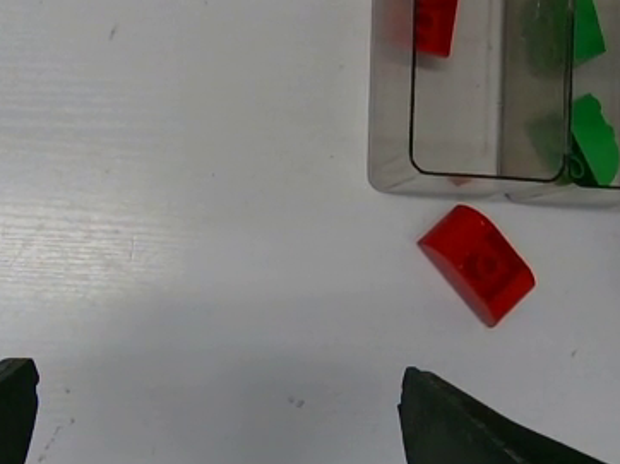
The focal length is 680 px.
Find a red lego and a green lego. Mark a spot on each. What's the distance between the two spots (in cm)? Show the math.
Red lego: pixel (465, 245), depth ≈ 34.8 cm
Green lego: pixel (543, 16), depth ≈ 35.8 cm
Gap across the image ≈ 13.3 cm
Depth gap = 35.8 - 34.8 = 1.0 cm
Distance = sqrt(gap across the image^2 + depth gap^2) = sqrt(13.3^2 + 1.0^2) = 13.3 cm
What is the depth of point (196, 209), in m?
0.347
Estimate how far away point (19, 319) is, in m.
0.334
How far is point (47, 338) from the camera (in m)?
0.336
